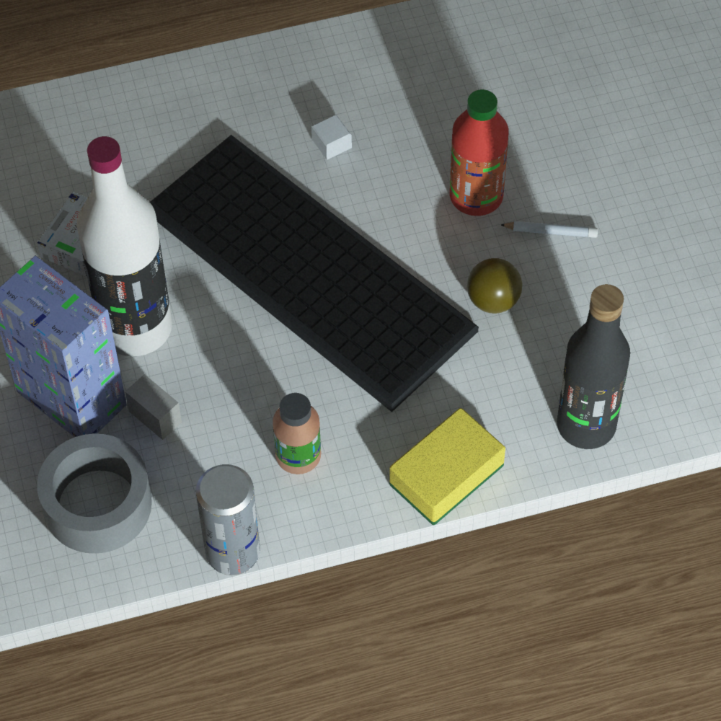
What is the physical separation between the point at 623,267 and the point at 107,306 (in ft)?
1.772

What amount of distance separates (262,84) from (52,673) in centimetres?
98.8

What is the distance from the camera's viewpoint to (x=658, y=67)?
7.909ft

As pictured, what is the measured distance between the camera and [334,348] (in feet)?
7.249

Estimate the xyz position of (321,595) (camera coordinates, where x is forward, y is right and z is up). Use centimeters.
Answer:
(304.4, -5.5, -32.8)

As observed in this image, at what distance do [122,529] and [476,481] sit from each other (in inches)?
13.65

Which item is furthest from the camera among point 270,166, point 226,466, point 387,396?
point 270,166

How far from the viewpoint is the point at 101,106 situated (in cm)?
238.9

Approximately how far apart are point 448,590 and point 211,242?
0.934m

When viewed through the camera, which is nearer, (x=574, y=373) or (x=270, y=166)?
(x=574, y=373)

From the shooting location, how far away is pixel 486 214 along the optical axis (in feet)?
7.579

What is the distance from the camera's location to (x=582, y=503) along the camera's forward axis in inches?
122.64

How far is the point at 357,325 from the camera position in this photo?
2223mm

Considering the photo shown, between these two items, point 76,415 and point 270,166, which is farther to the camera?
point 270,166

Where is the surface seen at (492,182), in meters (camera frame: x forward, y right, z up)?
(2.264, 0.137, 0.185)

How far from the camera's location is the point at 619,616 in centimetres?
302.4

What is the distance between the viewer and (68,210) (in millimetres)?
2282

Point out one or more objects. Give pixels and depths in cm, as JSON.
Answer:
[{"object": "can", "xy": [228, 519], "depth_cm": 199.0}, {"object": "bottle", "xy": [595, 373], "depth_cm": 204.2}]
